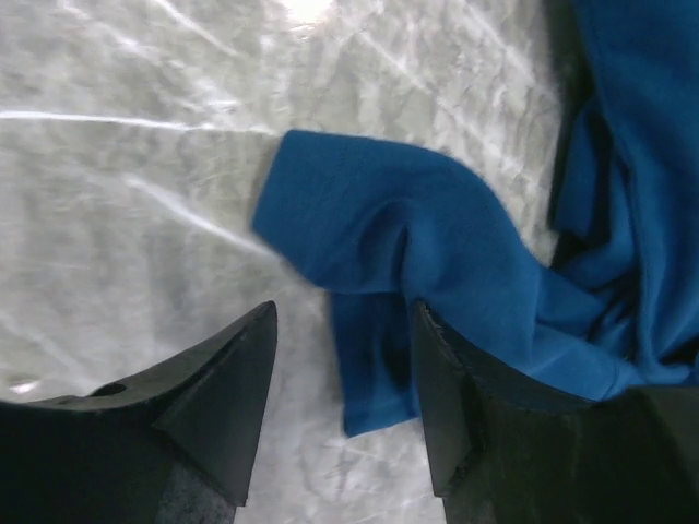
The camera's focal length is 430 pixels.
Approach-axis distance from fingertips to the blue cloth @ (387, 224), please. Something like 2.1 cm.
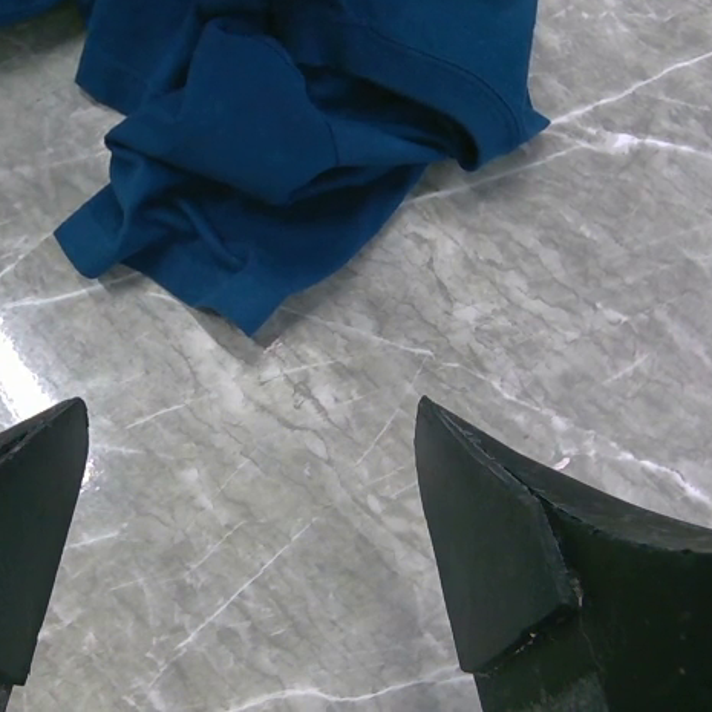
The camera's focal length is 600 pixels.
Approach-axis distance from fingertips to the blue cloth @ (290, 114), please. Something like 17.1 cm.
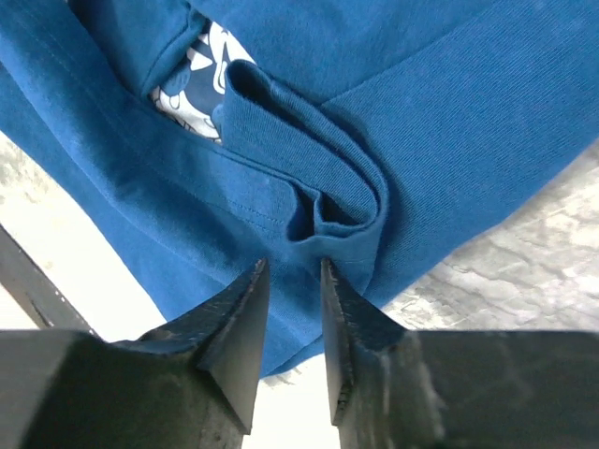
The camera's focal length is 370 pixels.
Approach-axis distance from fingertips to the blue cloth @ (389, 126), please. Something like 2.0 cm.
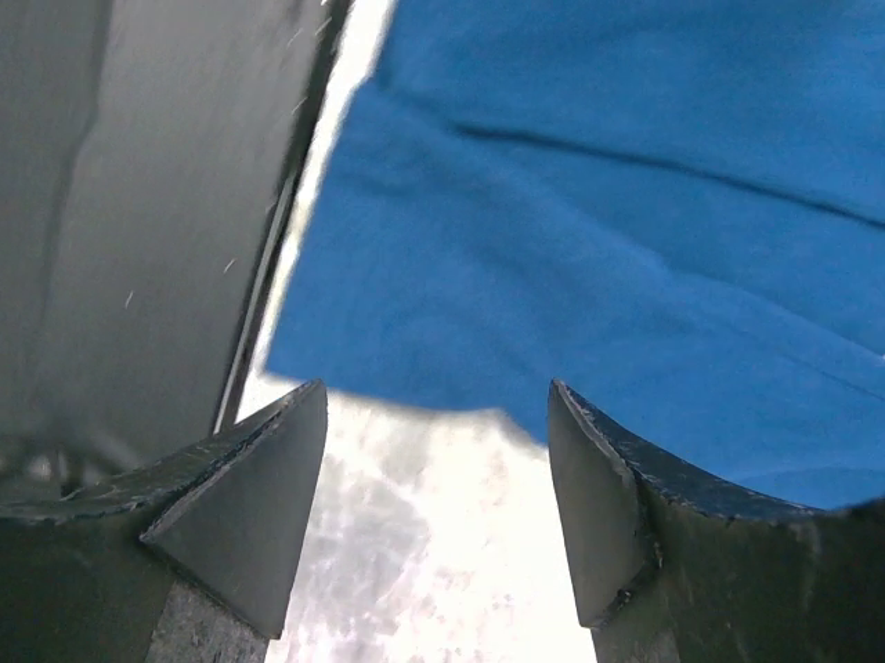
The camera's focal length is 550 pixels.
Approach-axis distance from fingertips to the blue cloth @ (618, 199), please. Something like 9.8 cm.
